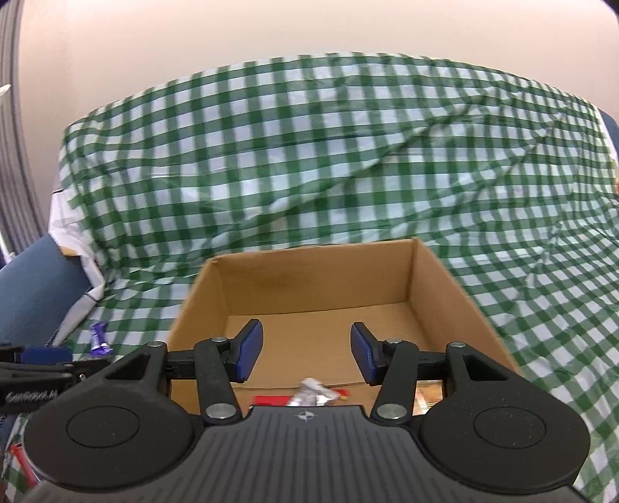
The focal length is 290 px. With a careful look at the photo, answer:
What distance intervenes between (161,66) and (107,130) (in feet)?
0.754

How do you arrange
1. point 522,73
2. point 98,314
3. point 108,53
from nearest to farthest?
point 98,314, point 108,53, point 522,73

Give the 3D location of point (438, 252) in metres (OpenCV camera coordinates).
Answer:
(0.258, -0.014, 0.529)

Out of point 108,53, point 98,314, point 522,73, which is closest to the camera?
point 98,314

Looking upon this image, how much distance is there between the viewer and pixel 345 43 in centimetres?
58.1

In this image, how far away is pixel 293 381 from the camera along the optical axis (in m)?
0.304

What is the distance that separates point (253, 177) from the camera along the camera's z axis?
0.548 meters

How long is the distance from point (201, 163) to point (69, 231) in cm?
33.1

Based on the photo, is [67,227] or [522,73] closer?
[67,227]

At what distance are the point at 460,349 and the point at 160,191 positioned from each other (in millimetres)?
576

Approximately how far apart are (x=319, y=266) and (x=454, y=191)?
15.24 inches

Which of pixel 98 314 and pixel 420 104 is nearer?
pixel 98 314

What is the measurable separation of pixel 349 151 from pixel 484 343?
0.449 m

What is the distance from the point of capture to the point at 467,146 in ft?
1.789

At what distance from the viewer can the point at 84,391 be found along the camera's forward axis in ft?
0.170

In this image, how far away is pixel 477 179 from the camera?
548 mm

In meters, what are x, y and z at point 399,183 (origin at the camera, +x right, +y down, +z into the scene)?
(0.192, -0.158, 0.564)

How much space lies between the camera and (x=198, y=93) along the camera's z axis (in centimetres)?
51.1

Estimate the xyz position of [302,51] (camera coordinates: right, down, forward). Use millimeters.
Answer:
(-11, -517, 584)

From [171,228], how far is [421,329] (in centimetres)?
50.1

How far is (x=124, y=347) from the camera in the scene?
389 mm

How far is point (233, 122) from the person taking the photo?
528 millimetres
